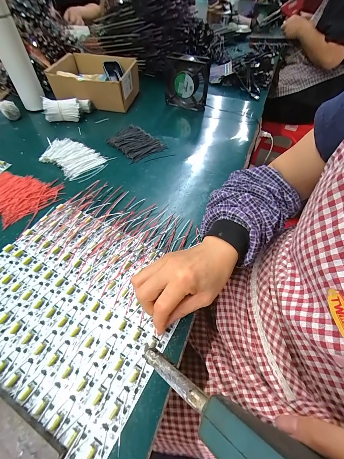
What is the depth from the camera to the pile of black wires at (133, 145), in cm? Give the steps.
Edge pixels: (107, 141), (166, 148)
True span across the line of sight ≈ 14.8 cm
Apparent span = √((166 − 107)² + (148 − 141)²) = 59 px
Focal length ≈ 210 px
Distance = focal length × true span / apparent span = 210 × 14.8 / 59 = 52.7 cm
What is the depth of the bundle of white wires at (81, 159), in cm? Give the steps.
Edge pixels: (49, 142), (104, 167)
True span across the line of sight ≈ 14.2 cm
Apparent span = √((104 − 49)² + (167 − 142)²) = 60 px
Distance = focal length × true span / apparent span = 210 × 14.2 / 60 = 49.7 cm
